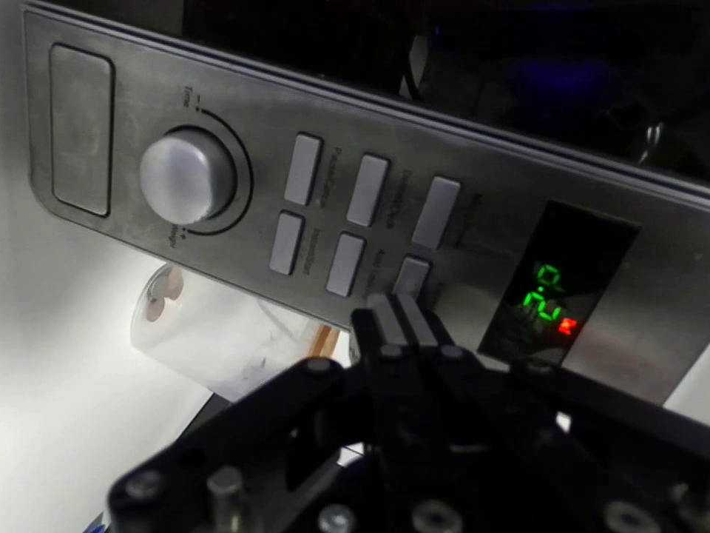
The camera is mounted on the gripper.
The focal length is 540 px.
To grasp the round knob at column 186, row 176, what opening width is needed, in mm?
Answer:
approximately 34 mm
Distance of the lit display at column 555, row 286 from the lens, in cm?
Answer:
approximately 16.4 cm
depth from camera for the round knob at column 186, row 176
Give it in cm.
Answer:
approximately 18.4 cm
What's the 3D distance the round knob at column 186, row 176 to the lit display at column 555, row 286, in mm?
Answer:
approximately 123 mm
